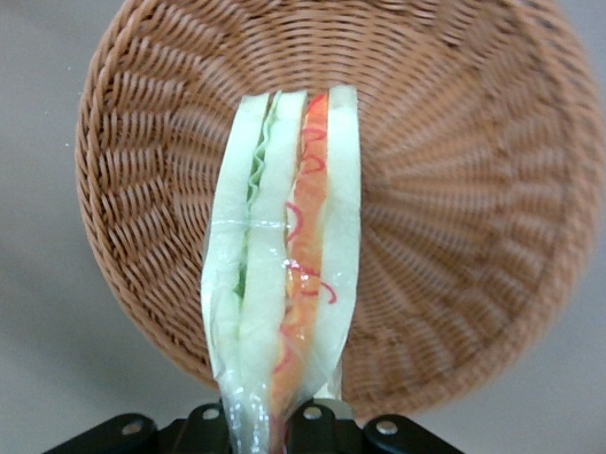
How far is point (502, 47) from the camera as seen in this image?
0.229 metres

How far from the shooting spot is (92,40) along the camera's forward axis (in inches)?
11.88

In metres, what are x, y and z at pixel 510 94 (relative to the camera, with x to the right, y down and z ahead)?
(0.113, -0.073, 0.243)

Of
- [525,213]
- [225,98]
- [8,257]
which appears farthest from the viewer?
[8,257]

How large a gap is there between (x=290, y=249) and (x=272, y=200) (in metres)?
0.020

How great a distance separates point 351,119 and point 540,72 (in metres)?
0.118

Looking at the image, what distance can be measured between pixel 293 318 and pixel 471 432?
273mm

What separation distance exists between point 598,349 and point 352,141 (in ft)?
0.845

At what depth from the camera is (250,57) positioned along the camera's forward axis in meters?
0.276

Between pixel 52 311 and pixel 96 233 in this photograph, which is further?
pixel 52 311

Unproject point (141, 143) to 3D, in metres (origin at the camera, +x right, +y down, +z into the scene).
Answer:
(-0.103, -0.053, 0.287)

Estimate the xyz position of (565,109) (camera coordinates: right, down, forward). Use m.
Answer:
(0.128, -0.057, 0.215)

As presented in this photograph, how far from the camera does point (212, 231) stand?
0.473ft

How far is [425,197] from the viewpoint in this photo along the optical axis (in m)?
0.278

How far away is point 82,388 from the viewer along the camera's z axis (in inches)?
14.94

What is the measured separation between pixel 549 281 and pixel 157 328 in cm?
23.6

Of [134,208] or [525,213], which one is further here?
[134,208]

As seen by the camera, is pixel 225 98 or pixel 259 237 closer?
pixel 259 237

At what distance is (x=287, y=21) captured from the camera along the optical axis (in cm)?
26.6

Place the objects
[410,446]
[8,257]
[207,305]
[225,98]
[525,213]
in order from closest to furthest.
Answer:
1. [410,446]
2. [207,305]
3. [525,213]
4. [225,98]
5. [8,257]

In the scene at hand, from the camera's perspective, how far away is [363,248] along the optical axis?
0.293 meters

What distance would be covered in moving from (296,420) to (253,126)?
4.12 inches

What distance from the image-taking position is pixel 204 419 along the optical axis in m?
0.114
